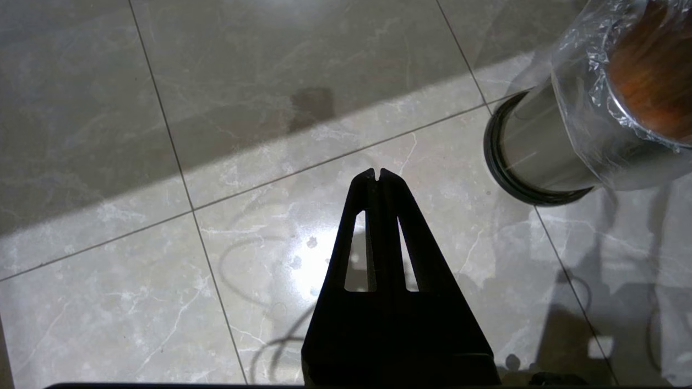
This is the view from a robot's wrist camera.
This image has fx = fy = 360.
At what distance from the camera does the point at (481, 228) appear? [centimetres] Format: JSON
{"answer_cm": 67}
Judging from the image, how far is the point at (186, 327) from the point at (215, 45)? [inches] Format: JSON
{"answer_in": 22}
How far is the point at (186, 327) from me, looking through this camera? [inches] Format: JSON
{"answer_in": 25}
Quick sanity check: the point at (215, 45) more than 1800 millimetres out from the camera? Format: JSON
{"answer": false}
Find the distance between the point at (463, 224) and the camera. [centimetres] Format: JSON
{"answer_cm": 68}
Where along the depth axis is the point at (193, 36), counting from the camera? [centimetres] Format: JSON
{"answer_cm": 75}
